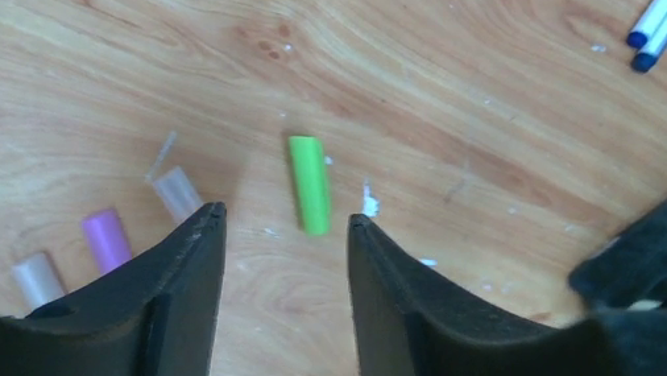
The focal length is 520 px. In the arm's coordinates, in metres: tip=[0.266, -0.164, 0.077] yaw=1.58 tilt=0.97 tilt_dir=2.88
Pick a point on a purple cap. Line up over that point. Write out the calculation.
Purple cap: at (108, 243)
Spot straight below the gripper: (229, 209)
Error right in the picture ≈ -0.046 m
Error up in the picture ≈ -0.012 m
Picture right, in the arm's axes = (cos(yaw), sin(yaw)) = (cos(1.58), sin(1.58)) = (-0.009, 1.000)
Picture up, in the arm's axes = (-sin(yaw), cos(yaw)) = (-1.000, -0.009)
Move = error right · picture right + error up · picture up = -0.046 · (-0.009, 1.000) + (-0.012) · (-1.000, -0.009) = (0.012, -0.046) m
Goal = tip + move = (0.266, -0.164) + (0.012, -0.046) = (0.278, -0.210) m
Distance to move = √(0.012² + (-0.046)²) = 0.048 m
Lined up before the move (within 0.02 m)? 0.048 ≥ 0.02, so no
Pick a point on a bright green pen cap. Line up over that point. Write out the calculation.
Bright green pen cap: at (307, 148)
Spot straight below the gripper: (229, 209)
Error right in the picture ≈ 0.029 m
Error up in the picture ≈ 0.026 m
Picture right, in the arm's axes = (cos(yaw), sin(yaw)) = (cos(1.58), sin(1.58)) = (-0.009, 1.000)
Picture up, in the arm's axes = (-sin(yaw), cos(yaw)) = (-1.000, -0.009)
Move = error right · picture right + error up · picture up = 0.029 · (-0.009, 1.000) + 0.026 · (-1.000, -0.009) = (-0.026, 0.029) m
Goal = tip + move = (0.266, -0.164) + (-0.026, 0.029) = (0.240, -0.135) m
Distance to move = √((-0.026)² + 0.029²) = 0.039 m
Lined up before the move (within 0.02 m)? 0.039 ≥ 0.02, so no
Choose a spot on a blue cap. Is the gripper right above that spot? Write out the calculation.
Blue cap: at (643, 61)
Spot straight below the gripper: (229, 209)
Error right in the picture ≈ 0.225 m
Error up in the picture ≈ 0.082 m
Picture right, in the arm's axes = (cos(yaw), sin(yaw)) = (cos(1.58), sin(1.58)) = (-0.009, 1.000)
Picture up, in the arm's axes = (-sin(yaw), cos(yaw)) = (-1.000, -0.009)
Move = error right · picture right + error up · picture up = 0.225 · (-0.009, 1.000) + 0.082 · (-1.000, -0.009) = (-0.084, 0.224) m
Goal = tip + move = (0.266, -0.164) + (-0.084, 0.224) = (0.182, 0.060) m
Distance to move = √((-0.084)² + 0.224²) = 0.239 m
Lined up (within 0.02 m)? 0.239 ≥ 0.02, so no
